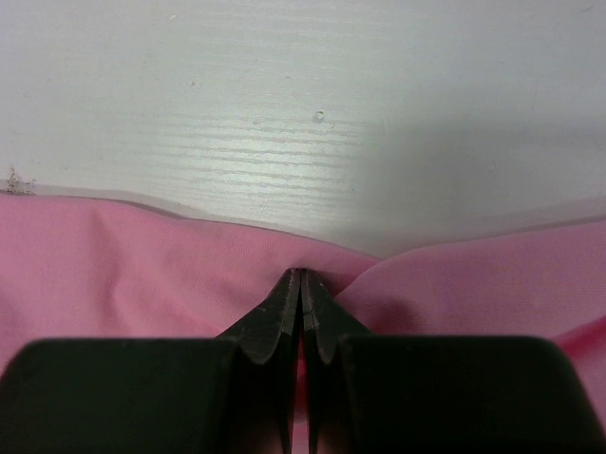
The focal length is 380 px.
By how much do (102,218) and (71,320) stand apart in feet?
0.16

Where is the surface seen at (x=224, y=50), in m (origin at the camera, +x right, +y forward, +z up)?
(-0.030, 0.143, 0.068)

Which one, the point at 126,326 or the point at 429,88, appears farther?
the point at 126,326

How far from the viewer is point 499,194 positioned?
0.440 ft

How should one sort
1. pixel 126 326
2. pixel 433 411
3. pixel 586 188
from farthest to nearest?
1. pixel 126 326
2. pixel 586 188
3. pixel 433 411

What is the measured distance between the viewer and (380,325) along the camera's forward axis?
14.1 cm

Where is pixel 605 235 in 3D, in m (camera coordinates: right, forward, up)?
(0.101, 0.125, -0.003)

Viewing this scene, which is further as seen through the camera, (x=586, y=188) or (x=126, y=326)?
(x=126, y=326)

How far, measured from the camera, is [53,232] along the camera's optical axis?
0.16 meters

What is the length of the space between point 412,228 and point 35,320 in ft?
0.55

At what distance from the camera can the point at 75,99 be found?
0.16m

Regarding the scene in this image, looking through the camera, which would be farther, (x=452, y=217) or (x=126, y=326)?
(x=126, y=326)

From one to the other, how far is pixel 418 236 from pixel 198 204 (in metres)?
0.09

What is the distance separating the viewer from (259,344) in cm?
7.6

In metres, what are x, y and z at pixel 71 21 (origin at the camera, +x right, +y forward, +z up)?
(-0.096, 0.152, 0.085)

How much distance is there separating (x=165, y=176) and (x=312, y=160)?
2.42 inches

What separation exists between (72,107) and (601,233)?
0.682 feet

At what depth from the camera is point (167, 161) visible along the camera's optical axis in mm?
153

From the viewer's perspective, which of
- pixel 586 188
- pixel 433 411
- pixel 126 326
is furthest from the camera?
pixel 126 326

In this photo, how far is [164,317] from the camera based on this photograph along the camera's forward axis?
155 mm

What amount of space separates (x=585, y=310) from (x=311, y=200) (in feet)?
0.33

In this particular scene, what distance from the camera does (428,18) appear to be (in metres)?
0.13

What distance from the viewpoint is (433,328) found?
137 mm
